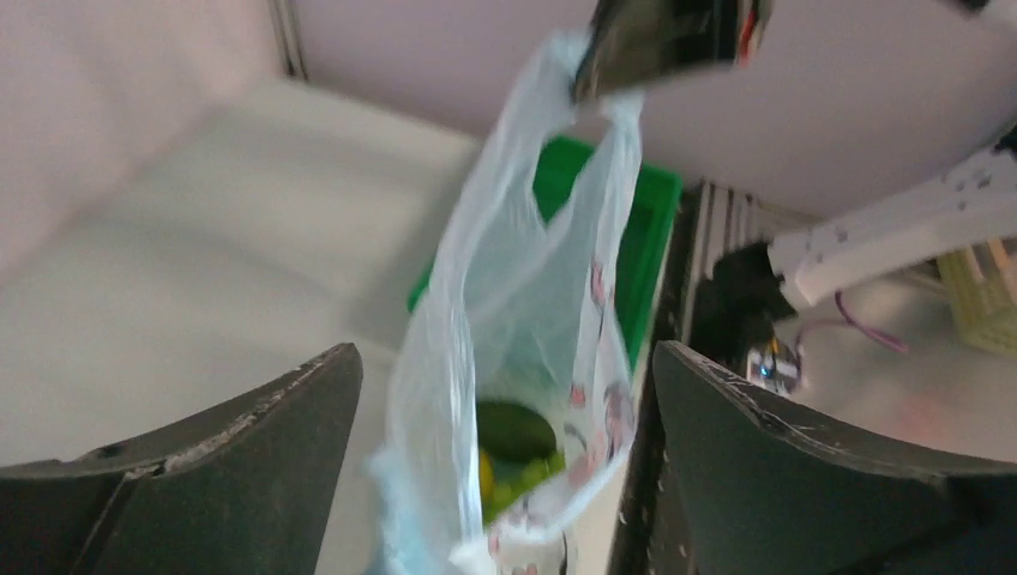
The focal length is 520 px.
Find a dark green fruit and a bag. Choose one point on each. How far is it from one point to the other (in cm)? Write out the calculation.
Dark green fruit: at (517, 440), depth ≈ 49.4 cm
Bag: at (545, 362), depth ≈ 52.0 cm
Difference in the image plane ≈ 7.6 cm
Depth difference = 52.0 - 49.4 = 2.6 cm
Straight-line distance = sqrt(difference in the image plane^2 + depth difference^2) = sqrt(7.6^2 + 2.6^2) = 8.0 cm
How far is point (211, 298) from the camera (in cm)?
58.6
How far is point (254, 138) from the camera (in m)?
0.76
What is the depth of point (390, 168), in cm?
75.6
